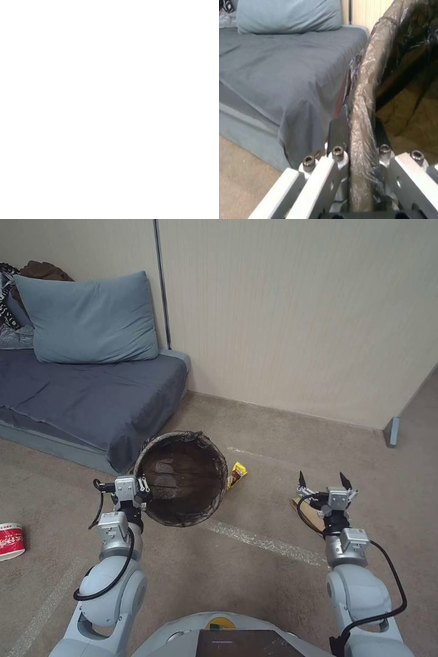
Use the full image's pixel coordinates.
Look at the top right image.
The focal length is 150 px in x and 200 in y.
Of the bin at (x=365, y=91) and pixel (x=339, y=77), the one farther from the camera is pixel (x=339, y=77).
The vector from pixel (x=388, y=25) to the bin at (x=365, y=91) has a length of 5.0 cm.
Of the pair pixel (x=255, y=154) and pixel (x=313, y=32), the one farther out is pixel (x=313, y=32).
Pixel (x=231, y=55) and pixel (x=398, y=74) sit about 71.0 cm from each other.
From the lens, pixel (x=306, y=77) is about 47.9 cm away.
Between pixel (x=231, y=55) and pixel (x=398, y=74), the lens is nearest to pixel (x=398, y=74).
